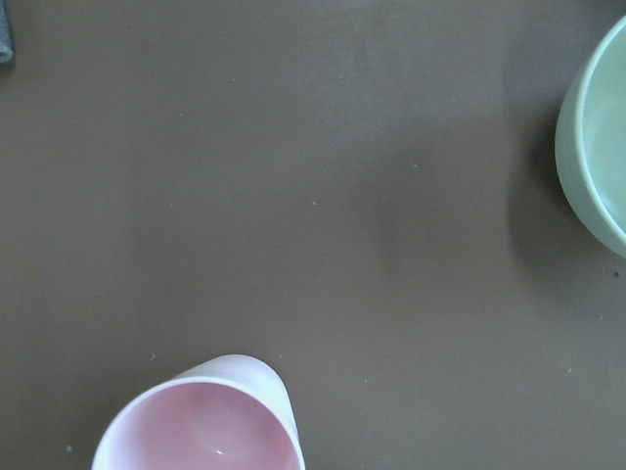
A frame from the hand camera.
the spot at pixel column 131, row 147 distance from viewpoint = 24.7 cm
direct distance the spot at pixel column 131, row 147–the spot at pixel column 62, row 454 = 16.9 cm
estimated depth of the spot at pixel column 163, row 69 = 24.9 cm
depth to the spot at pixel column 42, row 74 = 24.8 cm
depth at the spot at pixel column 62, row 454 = 24.1 cm
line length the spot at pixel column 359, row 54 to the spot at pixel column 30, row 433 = 27.1 cm
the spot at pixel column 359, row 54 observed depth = 25.0 cm
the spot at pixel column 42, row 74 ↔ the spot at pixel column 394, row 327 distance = 23.7 cm
